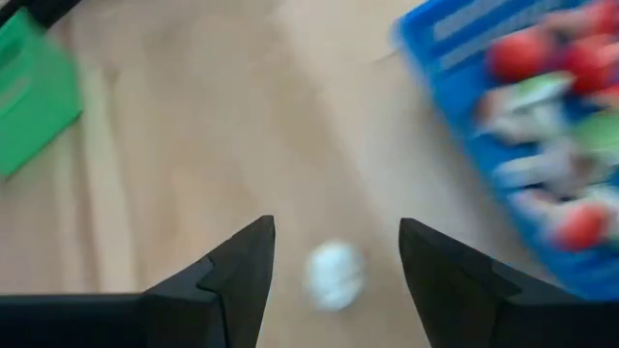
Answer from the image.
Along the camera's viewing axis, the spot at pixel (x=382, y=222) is 19.0 cm out.
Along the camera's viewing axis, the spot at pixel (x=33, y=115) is 30.8 cm out.
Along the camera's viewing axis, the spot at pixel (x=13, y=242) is 32.9 cm out.
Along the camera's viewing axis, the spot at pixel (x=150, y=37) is 32.4 cm out.
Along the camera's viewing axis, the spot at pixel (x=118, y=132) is 30.6 cm out.
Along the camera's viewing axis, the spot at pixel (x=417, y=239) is 9.1 cm out.
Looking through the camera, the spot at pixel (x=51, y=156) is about 34.0 cm away.
